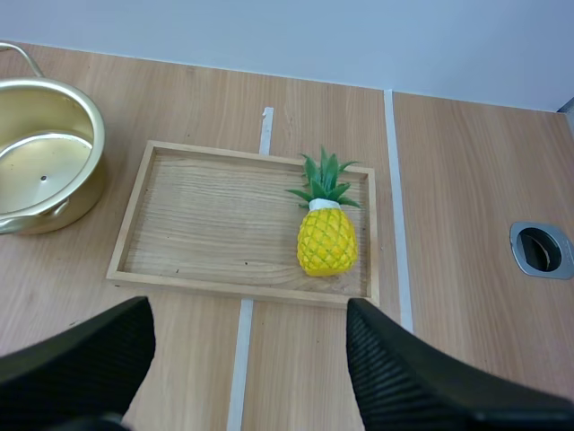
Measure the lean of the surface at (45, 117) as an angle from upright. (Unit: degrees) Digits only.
8
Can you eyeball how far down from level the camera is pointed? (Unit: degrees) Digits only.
64
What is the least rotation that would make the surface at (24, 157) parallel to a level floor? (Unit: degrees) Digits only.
3
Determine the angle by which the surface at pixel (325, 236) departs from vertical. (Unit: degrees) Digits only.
74
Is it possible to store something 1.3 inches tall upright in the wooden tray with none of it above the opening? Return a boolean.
False
